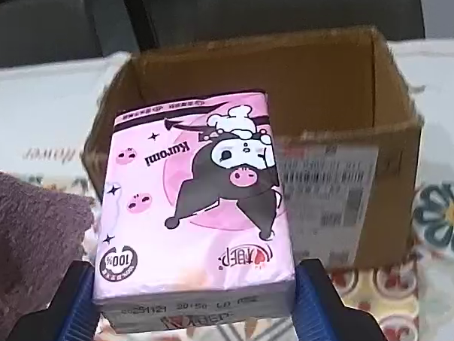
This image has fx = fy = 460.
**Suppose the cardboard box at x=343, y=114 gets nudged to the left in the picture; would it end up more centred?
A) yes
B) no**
A

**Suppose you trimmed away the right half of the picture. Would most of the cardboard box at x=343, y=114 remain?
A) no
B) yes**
A

